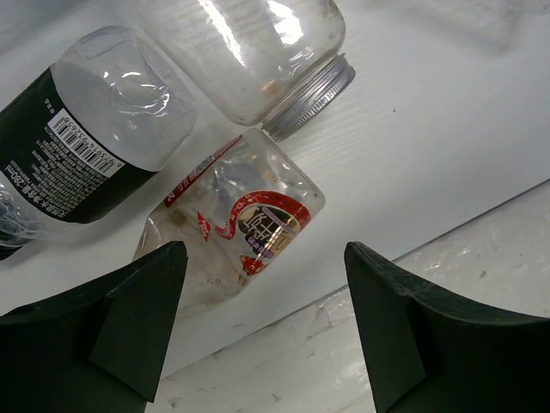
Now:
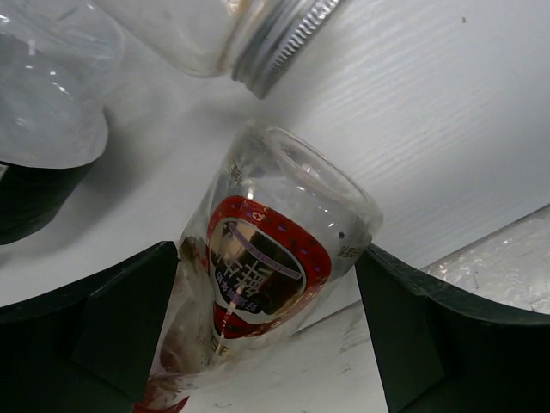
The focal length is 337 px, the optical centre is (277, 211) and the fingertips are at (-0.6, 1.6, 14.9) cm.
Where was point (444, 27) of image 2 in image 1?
[383, 113]
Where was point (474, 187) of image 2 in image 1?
[401, 216]
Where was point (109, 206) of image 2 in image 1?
[139, 212]
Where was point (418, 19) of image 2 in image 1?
[368, 106]
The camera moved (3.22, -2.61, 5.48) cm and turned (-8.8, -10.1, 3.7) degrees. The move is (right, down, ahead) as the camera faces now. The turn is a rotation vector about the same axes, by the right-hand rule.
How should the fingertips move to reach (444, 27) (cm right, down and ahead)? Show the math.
In image 1: (383, 113)
Lens distortion: small
Without the rotation = (383, 113) rotated by (8.8, 10.1, -3.7) degrees = (453, 33)
Shift in x = 453 − 444 = 9 px, too small to triangulate
Depth ≈ 13.4 cm
Right of the camera = (x − centre x) × depth / focal length = (444 − 277) × 13.4 / 337 = 6.6 cm
Down from the camera = (y − centre y) × depth / focal length = (27 − 211) × 13.4 / 337 = -7.3 cm
From the fingertips = (right, down, depth) − fingertips = (6.6, -7.3, 13.4) − (-0.6, 1.6, 14.9) = (7.2, -8.9, -1.5) cm
Between the fingers? no
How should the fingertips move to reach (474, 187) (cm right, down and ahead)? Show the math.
In image 1: (401, 216)
Lens distortion: small
Without the rotation = (401, 216) rotated by (8.8, 10.1, -3.7) degrees = (474, 151)
Shift in y = 151 − 187 = -36 px
Pixels from centre = 151 − 211 = -60 px
Depth = (focal length × move down − pixels from centre × move ahead) / shift = (337 × (-2.61) − (-60) × 5.48) / (-36) = (-879.57 − (-328.8)) / (-36) = -550.77 / (-36) = 15.3 cm
Right of the camera ≈ 9.1 cm
Down from the camera ≈ -1.1 cm
From the fingertips = (right, down, depth) − fingertips = (9.1, -1.1, 15.3) − (-0.6, 1.6, 14.9) = (9.7, -2.7, 0.4) cm
Between the fingers? no
